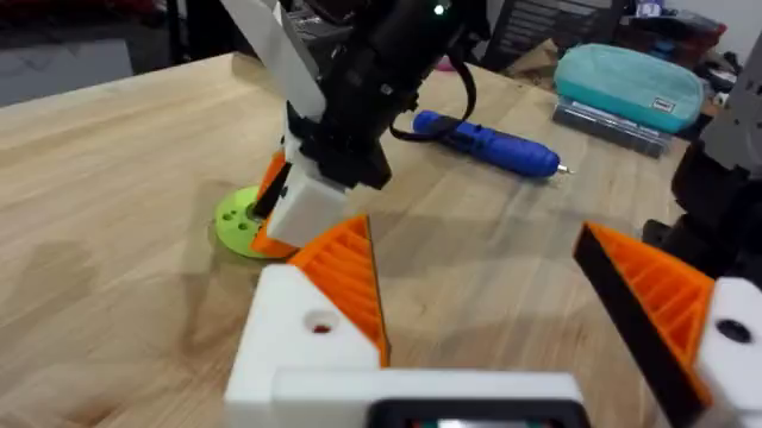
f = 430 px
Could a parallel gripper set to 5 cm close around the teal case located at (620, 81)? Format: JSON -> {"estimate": false}
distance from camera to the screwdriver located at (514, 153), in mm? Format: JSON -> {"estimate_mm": 573}
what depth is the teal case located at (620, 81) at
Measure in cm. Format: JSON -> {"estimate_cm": 74.3}
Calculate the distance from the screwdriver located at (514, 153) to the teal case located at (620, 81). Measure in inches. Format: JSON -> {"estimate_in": 12.9}
